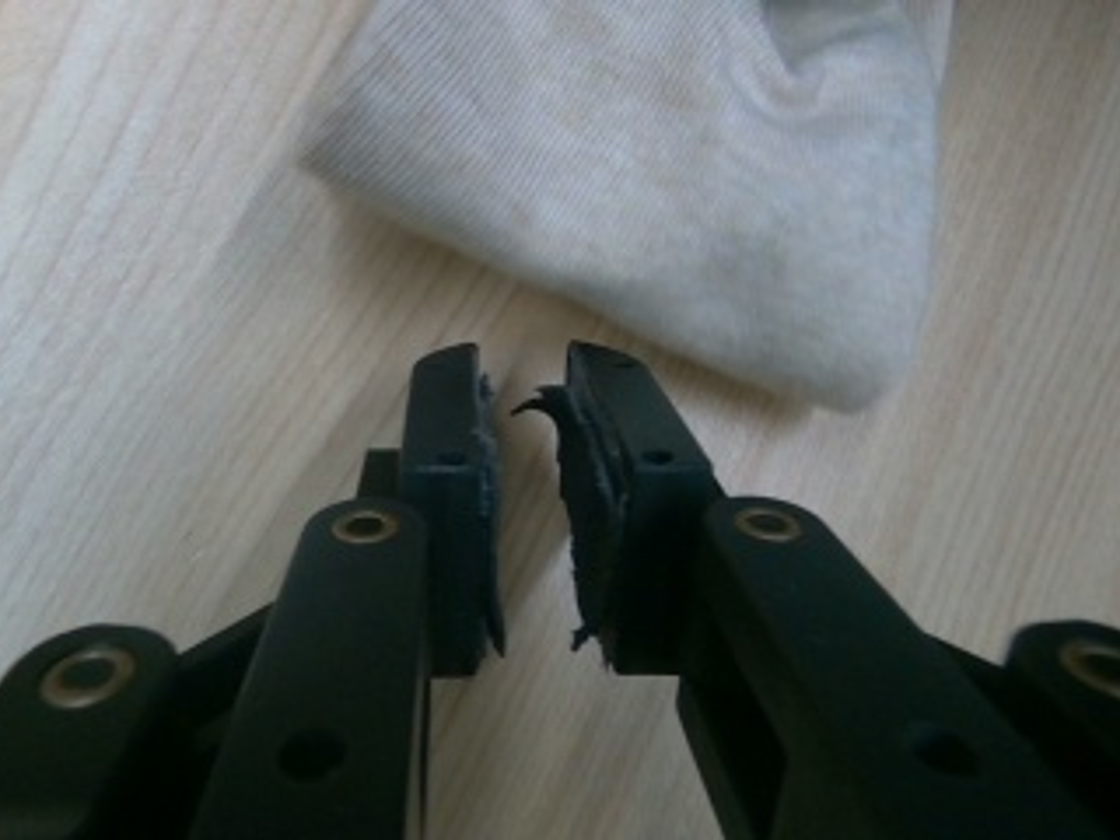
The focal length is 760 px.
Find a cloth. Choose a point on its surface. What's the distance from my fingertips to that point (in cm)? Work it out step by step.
Where the fingertips would meet: pixel (533, 470), depth ~ 11.4 cm
Cloth: pixel (673, 173), depth ~ 10.4 cm
Ahead = object depth - fingertip depth = 10.4 - 11.4 = -1.0 cm
Right of the fingertips ~ 1.8 cm
Down from the fingertips ~ -4.1 cm
Distance = sqrt(ahead**2 + right**2 + down**2) = sqrt((-1.0)**2 + 1.8**2 + (-4.1)**2) = 4.6 cm
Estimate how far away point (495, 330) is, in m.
0.12
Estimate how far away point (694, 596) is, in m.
0.08
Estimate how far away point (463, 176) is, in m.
0.10
